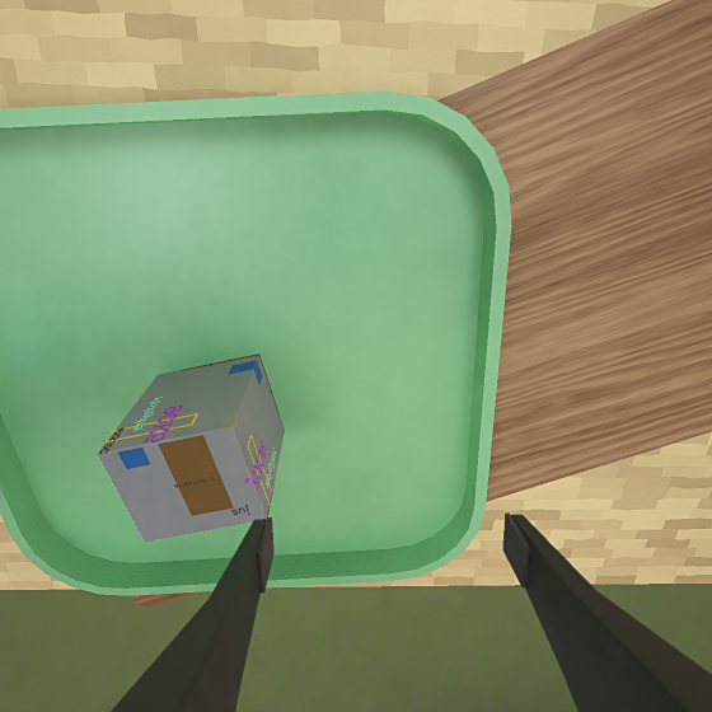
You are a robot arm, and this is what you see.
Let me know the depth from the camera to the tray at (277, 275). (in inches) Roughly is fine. 10 in
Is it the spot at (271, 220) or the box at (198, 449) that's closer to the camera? The box at (198, 449)
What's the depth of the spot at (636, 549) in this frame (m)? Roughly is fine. 0.35 m
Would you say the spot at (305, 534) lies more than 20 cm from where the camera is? Yep
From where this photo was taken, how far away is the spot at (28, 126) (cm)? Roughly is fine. 20 cm
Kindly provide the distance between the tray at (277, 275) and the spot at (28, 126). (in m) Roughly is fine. 0.12 m
